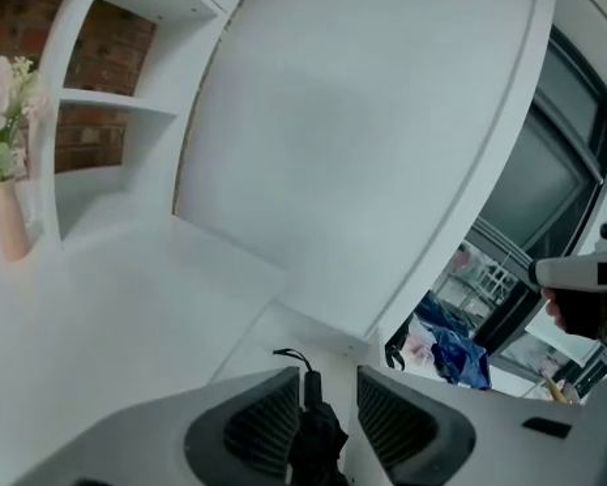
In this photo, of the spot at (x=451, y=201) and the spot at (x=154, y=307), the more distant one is the spot at (x=451, y=201).
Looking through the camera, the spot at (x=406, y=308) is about 27.8 in away.
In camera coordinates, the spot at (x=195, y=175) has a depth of 31.7 in.
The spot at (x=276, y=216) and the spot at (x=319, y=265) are 10.0 in apart.
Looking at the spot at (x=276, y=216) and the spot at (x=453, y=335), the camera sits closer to the spot at (x=276, y=216).
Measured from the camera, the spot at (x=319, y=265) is 30.5 in away.
